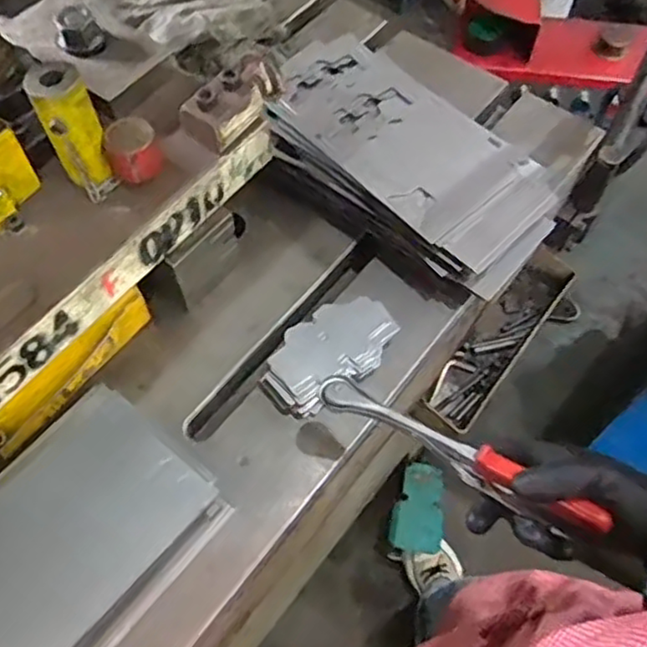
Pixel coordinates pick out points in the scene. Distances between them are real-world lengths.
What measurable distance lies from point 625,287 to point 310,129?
168.1cm

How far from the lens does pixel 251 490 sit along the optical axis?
1.833 ft

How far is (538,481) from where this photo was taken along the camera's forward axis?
42.7 centimetres

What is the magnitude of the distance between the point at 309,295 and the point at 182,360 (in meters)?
0.141

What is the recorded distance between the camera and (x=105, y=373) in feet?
1.934

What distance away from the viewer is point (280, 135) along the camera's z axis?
2.218 feet

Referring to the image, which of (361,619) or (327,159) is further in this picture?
(361,619)

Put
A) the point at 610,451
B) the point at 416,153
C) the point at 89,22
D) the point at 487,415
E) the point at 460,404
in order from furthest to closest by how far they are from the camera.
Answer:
the point at 487,415, the point at 610,451, the point at 460,404, the point at 416,153, the point at 89,22

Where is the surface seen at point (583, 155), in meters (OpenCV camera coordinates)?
(0.295, -0.192, 0.748)

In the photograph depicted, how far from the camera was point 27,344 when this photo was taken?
48.9 cm

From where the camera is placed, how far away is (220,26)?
30.00 inches

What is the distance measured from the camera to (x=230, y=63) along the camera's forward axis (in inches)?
31.07

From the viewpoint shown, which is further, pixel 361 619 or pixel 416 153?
pixel 361 619

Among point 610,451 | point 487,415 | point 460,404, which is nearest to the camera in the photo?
point 460,404

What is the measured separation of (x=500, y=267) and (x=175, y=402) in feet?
1.076

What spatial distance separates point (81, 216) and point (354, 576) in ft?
3.403

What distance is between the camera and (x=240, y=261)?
0.686 meters

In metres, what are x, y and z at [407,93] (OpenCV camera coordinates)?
(0.089, -0.244, 0.696)

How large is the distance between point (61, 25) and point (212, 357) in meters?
0.322

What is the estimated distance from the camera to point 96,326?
0.570 meters

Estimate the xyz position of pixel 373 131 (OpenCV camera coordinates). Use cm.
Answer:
(5.0, -19.5, 66.8)

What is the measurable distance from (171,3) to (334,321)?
0.456 m

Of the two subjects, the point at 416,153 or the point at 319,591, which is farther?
the point at 319,591
